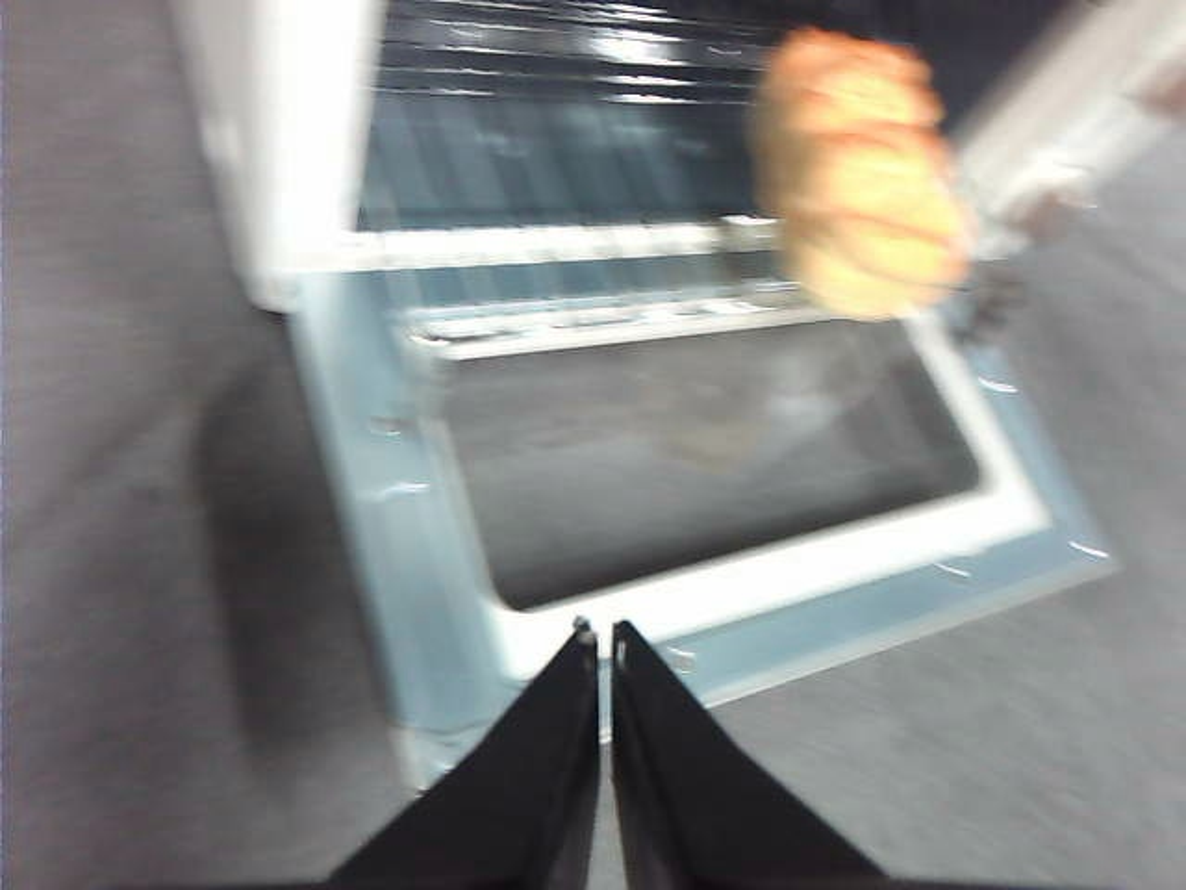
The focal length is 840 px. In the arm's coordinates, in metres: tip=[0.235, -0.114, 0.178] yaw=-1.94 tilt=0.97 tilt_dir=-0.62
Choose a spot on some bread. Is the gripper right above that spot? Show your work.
Bread: pixel (862, 177)
Going straight down, the gripper lands at: (439, 792)
Error right in the image ≈ 0.102 m
Error up in the image ≈ 0.175 m
Image right, in the arm's axes = (cos(yaw), sin(yaw)) = (cos(-1.94), sin(-1.94)) = (-0.361, -0.933)
Image up, in the arm's axes = (-sin(yaw), cos(yaw)) = (0.933, -0.361)
Move = error right · image right + error up · image up = 0.102 · (-0.361, -0.933) + 0.175 · (0.933, -0.361) = (0.126, -0.158) m
New position = tip + move = (0.235, -0.114) + (0.126, -0.158) = (0.361, -0.272) m
Length of the move = √(0.126² + (-0.158)²) = 0.202 m
Lined up (within 0.02 m)? 0.202 ≥ 0.02, so no
